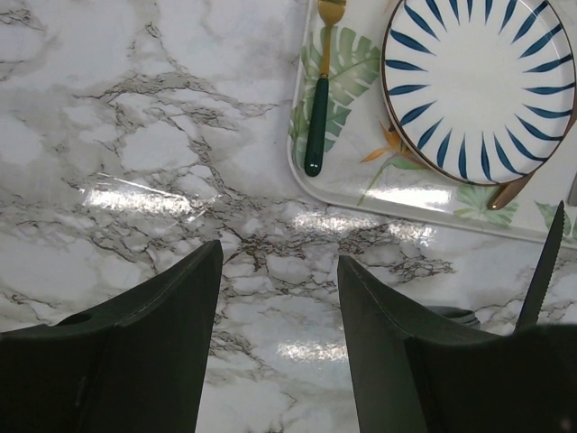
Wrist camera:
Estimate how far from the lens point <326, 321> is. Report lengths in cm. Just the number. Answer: 31.6
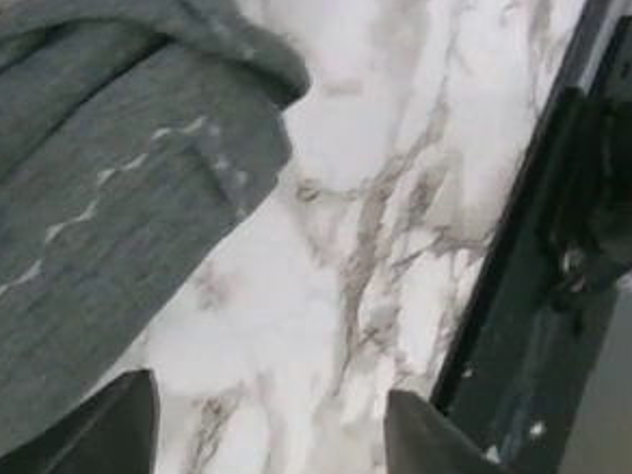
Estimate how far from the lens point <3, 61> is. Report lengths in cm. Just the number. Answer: 20.4
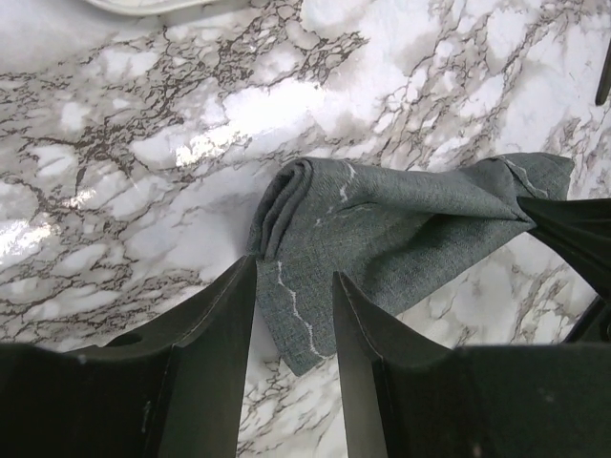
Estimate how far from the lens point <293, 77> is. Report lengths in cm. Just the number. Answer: 24.7
